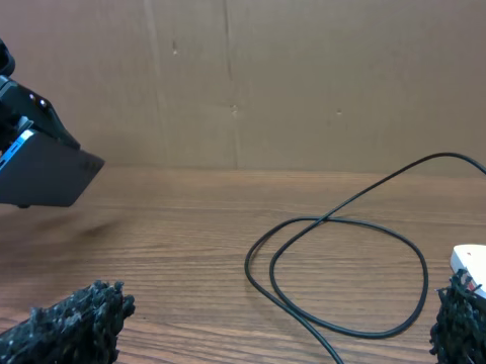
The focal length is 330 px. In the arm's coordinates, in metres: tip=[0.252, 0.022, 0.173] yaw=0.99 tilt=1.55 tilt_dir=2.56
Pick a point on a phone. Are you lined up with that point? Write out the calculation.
Phone: pixel (42, 173)
Spot straight below the gripper: below the image
Offset right in the image ≈ -0.247 m
Offset up in the image ≈ 0.228 m
Image right, in the arm's axes = (cos(yaw), sin(yaw)) = (cos(0.99), sin(0.99)) = (0.549, 0.836)
Image up, in the arm's axes = (-sin(yaw), cos(yaw)) = (-0.836, 0.549)
Move = offset right * image right + offset up * image up = -0.247 * (0.549, 0.836) + 0.228 * (-0.836, 0.549) = (-0.326, -0.081) m
Target = tip + move = (0.252, 0.022) + (-0.326, -0.081) = (-0.074, -0.059) m
Length of the move = sqrt((-0.326)^2 + (-0.081)^2) = 0.336 m
Lined up (within 0.02 m)? 0.336 >= 0.02, so no
